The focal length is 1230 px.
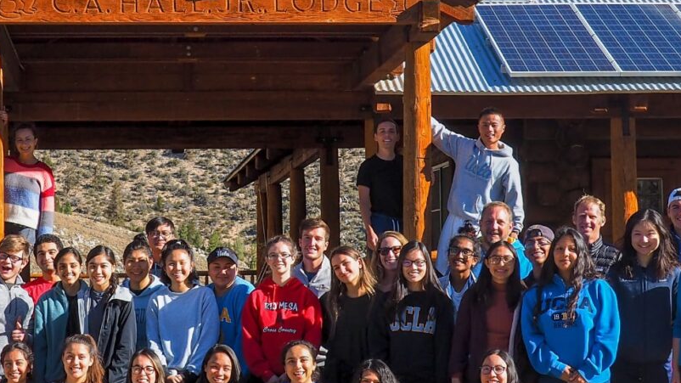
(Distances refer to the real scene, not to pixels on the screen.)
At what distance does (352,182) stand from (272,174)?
723 inches

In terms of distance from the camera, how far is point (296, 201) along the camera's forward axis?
1746 centimetres

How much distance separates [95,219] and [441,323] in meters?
33.5

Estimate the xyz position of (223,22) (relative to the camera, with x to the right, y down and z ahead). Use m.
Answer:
(-0.86, -1.24, 9.03)

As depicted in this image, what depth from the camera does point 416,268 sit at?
7.51 metres

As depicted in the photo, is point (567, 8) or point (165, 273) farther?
point (567, 8)

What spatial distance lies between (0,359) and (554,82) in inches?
253

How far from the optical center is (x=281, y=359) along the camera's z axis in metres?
7.60

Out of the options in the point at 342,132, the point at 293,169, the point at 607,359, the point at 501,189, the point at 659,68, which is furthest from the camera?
the point at 293,169

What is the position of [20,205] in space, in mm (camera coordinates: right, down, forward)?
(-2430, 107, 9185)

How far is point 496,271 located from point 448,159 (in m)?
7.13

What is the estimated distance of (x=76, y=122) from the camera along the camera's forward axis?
13139mm

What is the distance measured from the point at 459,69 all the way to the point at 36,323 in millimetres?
6162

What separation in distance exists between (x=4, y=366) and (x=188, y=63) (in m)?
5.35

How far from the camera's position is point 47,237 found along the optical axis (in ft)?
26.1

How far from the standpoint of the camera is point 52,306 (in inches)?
296

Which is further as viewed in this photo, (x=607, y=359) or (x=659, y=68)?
(x=659, y=68)

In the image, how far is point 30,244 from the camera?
892 centimetres

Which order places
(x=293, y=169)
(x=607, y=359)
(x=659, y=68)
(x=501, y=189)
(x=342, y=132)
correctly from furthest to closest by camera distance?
(x=293, y=169) → (x=342, y=132) → (x=659, y=68) → (x=501, y=189) → (x=607, y=359)

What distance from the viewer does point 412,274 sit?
7.53 meters

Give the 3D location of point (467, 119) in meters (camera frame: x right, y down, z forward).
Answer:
(1.27, -0.73, 12.61)

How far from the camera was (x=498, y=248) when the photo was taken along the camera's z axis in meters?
7.47
